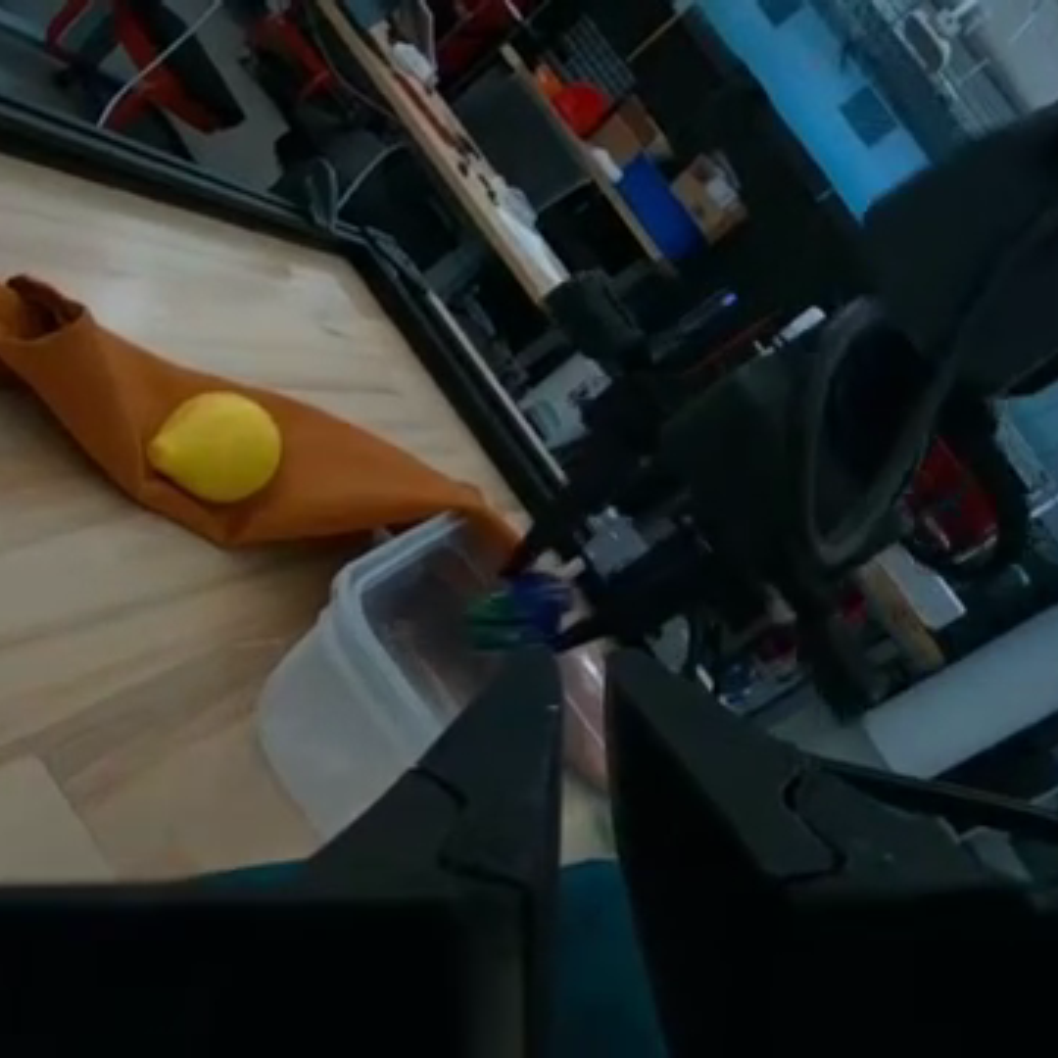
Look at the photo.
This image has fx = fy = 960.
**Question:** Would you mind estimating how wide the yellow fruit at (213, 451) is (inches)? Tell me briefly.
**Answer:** I'd put it at 1.7 inches.

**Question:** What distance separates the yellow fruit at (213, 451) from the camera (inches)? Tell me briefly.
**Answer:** Roughly 14.4 inches.

